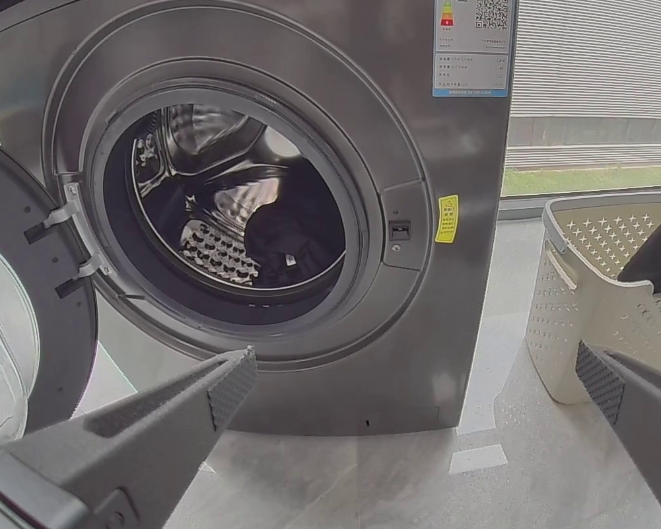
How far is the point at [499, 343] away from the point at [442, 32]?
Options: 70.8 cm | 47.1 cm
70.8 cm
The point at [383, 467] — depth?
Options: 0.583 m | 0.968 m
0.583 m
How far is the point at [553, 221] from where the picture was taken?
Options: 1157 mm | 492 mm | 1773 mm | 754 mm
492 mm
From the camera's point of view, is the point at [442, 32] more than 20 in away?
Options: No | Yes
No
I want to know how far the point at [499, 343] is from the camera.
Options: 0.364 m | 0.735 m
0.735 m
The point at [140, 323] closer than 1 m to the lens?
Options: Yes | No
Yes
